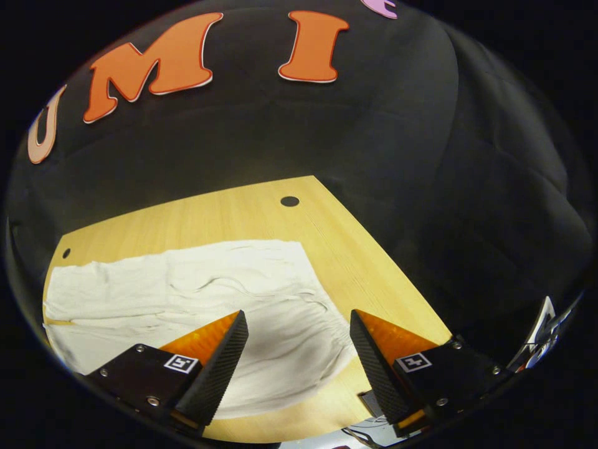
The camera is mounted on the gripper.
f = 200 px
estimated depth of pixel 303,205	56 centimetres.
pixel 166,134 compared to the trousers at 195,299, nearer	The trousers at 195,299.
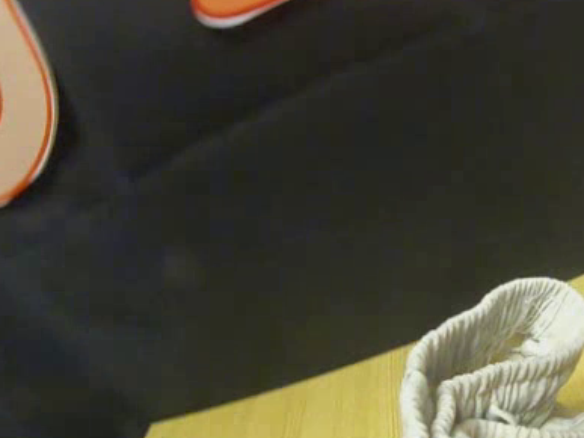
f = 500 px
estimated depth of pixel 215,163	37 centimetres.
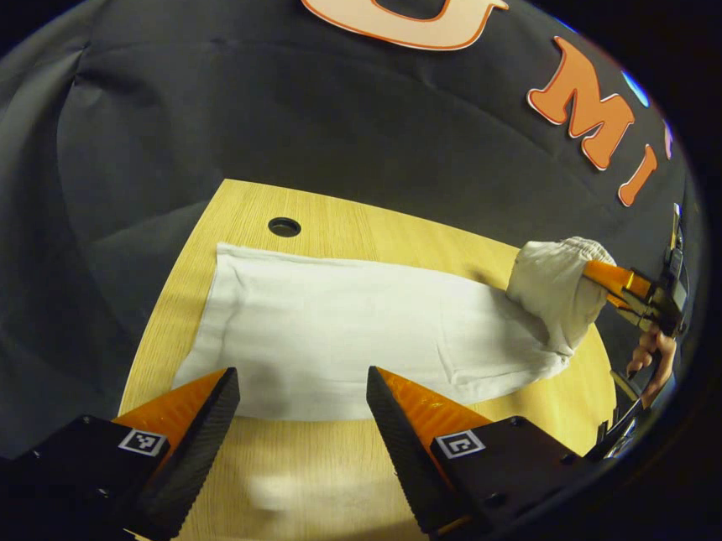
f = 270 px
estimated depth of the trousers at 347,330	33 centimetres.
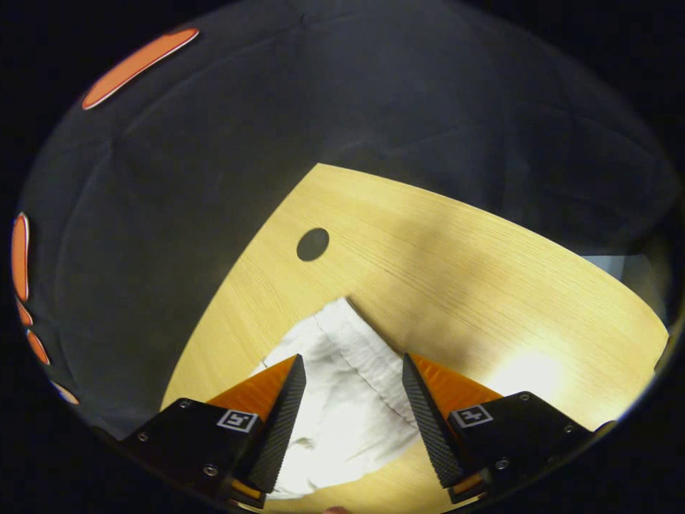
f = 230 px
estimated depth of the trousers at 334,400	17 centimetres.
